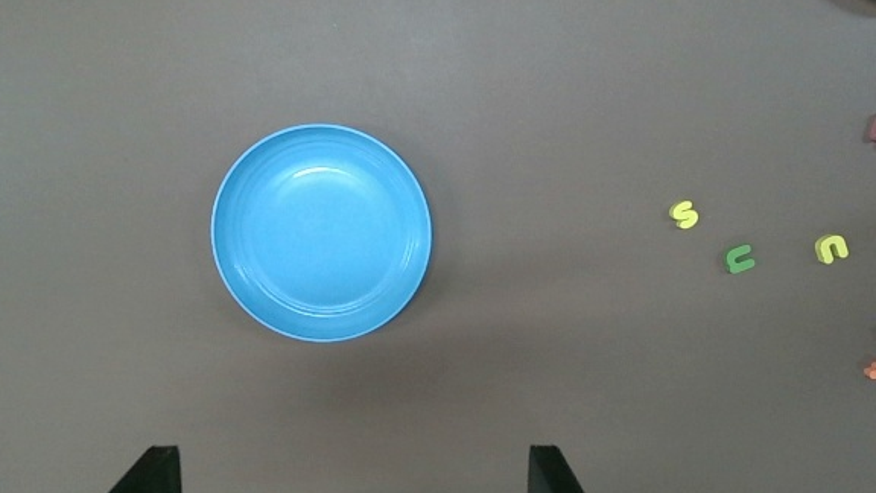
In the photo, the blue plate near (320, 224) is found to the left of the gripper.
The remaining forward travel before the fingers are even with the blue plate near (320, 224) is 0.386 m.
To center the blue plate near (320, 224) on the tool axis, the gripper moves 0.059 m to the left and 0.038 m up.
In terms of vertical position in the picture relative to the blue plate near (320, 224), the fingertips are further down.
